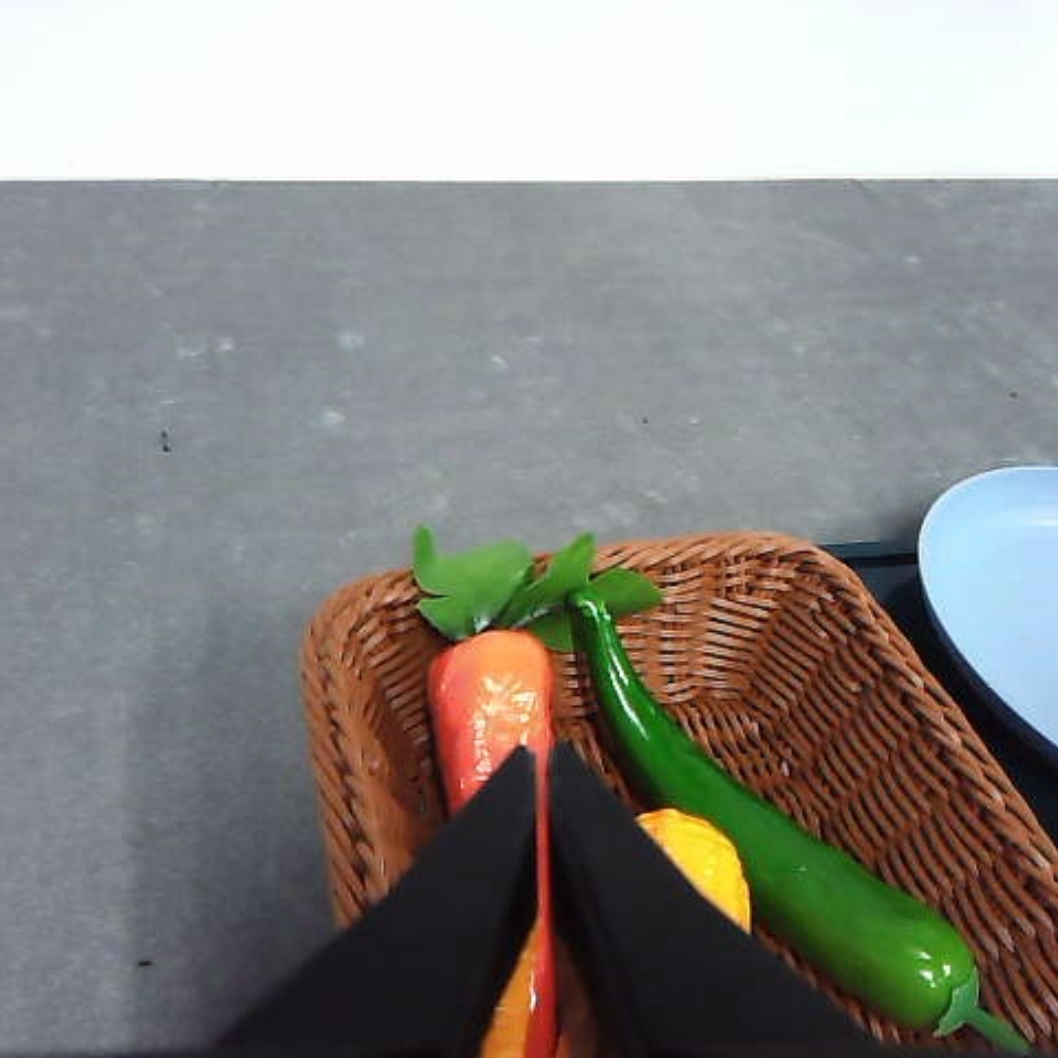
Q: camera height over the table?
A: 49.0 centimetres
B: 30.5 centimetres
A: B: 30.5 centimetres
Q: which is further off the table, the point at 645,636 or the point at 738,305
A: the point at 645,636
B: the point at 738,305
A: A: the point at 645,636
